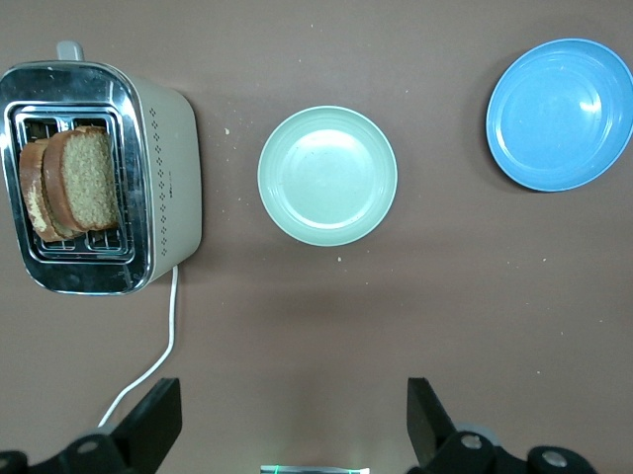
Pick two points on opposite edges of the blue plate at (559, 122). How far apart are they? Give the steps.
Actual span ≈ 19.9 cm
Edge pixels: (559, 39), (559, 190)
Apparent span = 190 - 39 = 151 px
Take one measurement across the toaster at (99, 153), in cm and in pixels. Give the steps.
Actual span ≈ 24.2 cm
Edge pixels: (95, 63), (107, 293)
Apparent span = √((107 - 95)² + (293 - 63)²) = 230 px
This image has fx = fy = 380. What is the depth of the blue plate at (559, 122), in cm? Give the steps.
Depth = focal length · actual span / apparent span = 380 · 19.9 / 151 = 50.1 cm
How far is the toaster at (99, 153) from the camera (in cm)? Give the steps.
Depth = focal length · actual span / apparent span = 380 · 24.2 / 230 = 40.0 cm
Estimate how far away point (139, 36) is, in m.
0.537
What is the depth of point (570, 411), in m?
0.638
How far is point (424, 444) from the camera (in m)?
0.124
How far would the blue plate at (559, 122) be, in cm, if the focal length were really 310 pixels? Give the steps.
Depth = focal length · actual span / apparent span = 310 · 19.9 / 151 = 40.9 cm
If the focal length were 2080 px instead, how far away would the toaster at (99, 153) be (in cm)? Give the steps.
Depth = focal length · actual span / apparent span = 2080 · 24.2 / 230 = 218.9 cm
